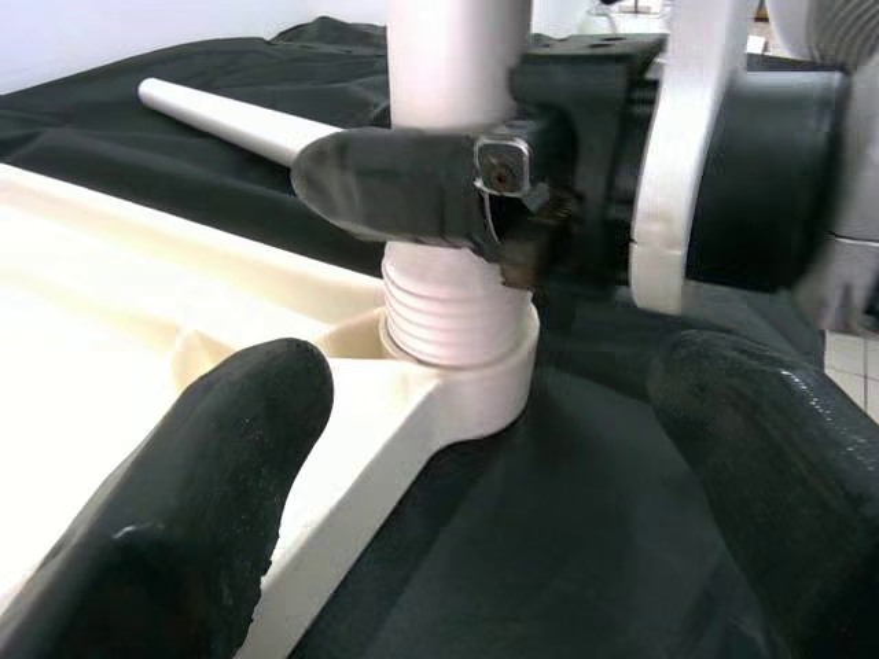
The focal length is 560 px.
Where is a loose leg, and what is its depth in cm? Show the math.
Pixel: (220, 118)
Opposite edges: (231, 143), (242, 102)
Size in pixels = sqrt((242 - 231)^2 + (143 - 102)^2) = 42 px
True size ≈ 3.0 cm
Depth = focal length * true size / size in pixels = 560 * 3.0 / 42 = 40.0 cm
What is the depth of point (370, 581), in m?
0.155
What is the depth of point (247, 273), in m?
0.227
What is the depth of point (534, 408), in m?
0.202
